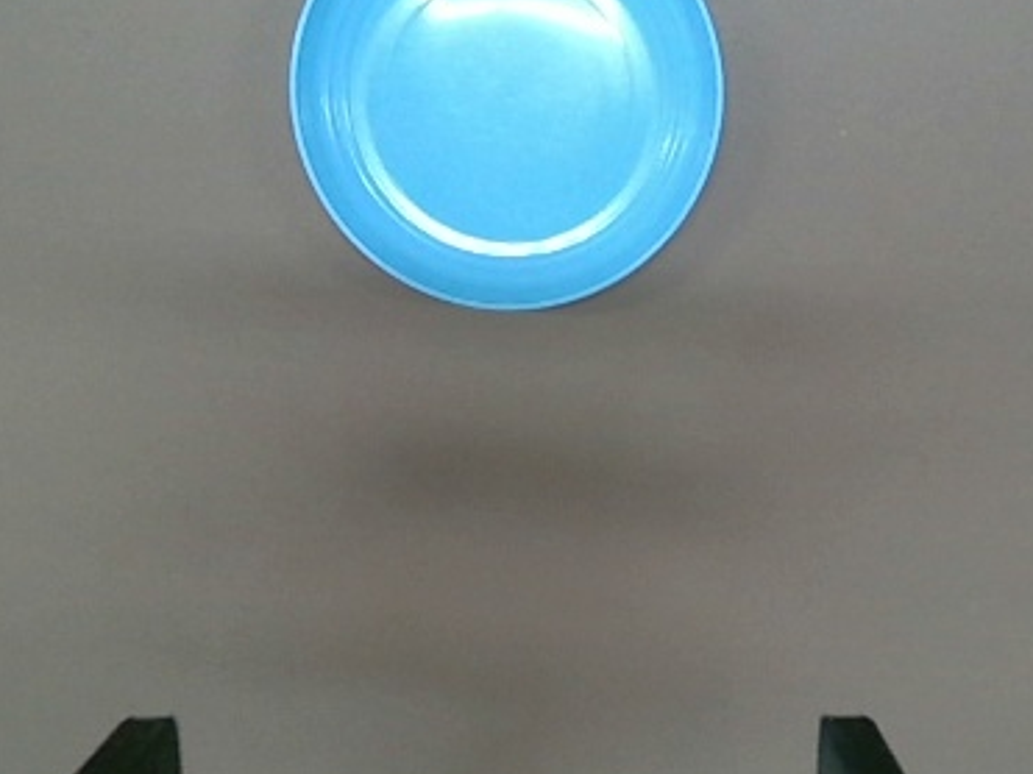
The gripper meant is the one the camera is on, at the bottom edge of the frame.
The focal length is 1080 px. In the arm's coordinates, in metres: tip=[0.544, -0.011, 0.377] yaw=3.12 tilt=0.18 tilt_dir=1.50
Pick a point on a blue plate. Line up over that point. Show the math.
Blue plate: at (508, 90)
Where the gripper would land: (555, 257)
Offset right in the image ≈ -0.021 m
Offset up in the image ≈ 0.079 m
Image right, in the arm's axes = (cos(yaw), sin(yaw)) = (cos(3.12), sin(3.12)) = (-1.000, 0.022)
Image up, in the arm's axes = (-sin(yaw), cos(yaw)) = (-0.022, -1.000)
Move = offset right × image right + offset up × image up = -0.021 × (-1.000, 0.022) + 0.079 × (-0.022, -1.000) = (0.019, -0.079) m
New position = tip + move = (0.544, -0.011) + (0.019, -0.079) = (0.563, -0.090) m
Distance to move = √(0.019² + (-0.079)²) = 0.081 m
Lined up before the move (within 0.02 m)? 0.081 ≥ 0.02, so no
